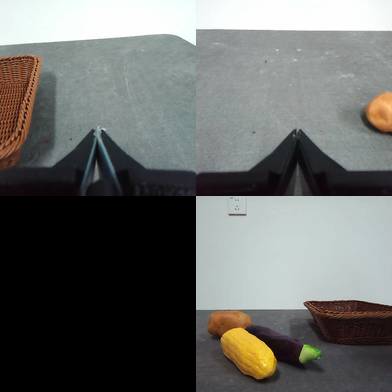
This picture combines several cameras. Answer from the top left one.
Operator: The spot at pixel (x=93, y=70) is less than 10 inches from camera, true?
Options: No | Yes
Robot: No
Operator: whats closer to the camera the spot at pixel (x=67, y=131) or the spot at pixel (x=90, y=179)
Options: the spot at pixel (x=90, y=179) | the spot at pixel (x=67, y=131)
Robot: the spot at pixel (x=90, y=179)
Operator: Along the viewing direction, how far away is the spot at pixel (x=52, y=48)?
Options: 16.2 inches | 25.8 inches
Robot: 25.8 inches
